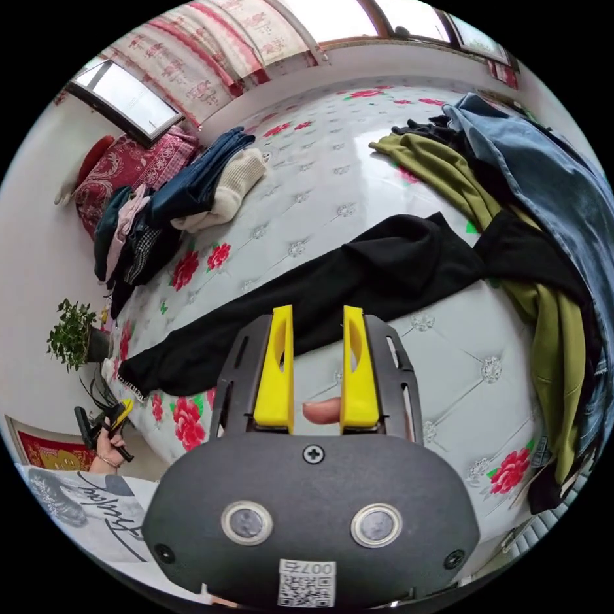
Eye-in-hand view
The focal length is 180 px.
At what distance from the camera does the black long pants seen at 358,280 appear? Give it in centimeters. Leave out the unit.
25.3

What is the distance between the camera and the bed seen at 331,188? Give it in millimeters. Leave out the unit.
347

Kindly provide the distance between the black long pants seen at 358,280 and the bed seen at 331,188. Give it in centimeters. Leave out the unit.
23.7

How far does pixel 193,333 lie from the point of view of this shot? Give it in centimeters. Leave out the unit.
35.5

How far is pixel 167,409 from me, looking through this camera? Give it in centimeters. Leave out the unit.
34.9

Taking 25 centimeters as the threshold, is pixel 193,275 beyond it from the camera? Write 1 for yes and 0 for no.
1

